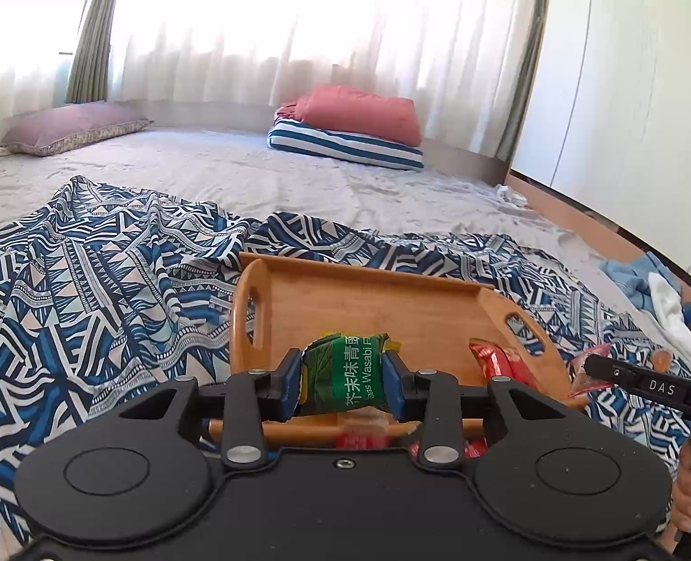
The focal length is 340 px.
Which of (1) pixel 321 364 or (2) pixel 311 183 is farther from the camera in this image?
(2) pixel 311 183

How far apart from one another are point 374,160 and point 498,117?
3.005 feet

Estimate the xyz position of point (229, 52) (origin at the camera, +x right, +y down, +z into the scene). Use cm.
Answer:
(-54.0, -106.3, 123.4)

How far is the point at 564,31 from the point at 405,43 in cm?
82.0

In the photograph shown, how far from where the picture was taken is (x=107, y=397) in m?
0.192

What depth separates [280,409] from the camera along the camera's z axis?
0.309 ft

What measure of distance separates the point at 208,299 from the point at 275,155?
884 millimetres

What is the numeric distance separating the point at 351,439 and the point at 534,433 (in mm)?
160

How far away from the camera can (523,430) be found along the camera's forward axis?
0.208 feet

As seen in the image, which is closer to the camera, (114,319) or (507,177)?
(114,319)

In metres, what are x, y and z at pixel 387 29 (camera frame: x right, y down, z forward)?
(0.205, -1.223, 1.300)

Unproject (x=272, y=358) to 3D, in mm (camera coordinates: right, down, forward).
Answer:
(-62, 67, 280)

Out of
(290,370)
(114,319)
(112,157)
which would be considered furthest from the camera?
(112,157)

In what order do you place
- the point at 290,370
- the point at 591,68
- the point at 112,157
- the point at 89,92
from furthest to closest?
the point at 89,92 → the point at 591,68 → the point at 112,157 → the point at 290,370

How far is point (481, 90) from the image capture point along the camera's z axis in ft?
4.891

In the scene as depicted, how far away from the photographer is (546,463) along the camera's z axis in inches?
2.00

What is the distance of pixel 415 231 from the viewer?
27.42 inches

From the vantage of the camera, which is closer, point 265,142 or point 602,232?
point 602,232

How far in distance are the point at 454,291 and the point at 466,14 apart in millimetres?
1683

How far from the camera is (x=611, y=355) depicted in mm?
381

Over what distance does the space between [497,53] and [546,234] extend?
46.56 inches

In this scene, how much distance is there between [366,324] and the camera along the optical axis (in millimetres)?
359

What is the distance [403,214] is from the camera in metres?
0.789
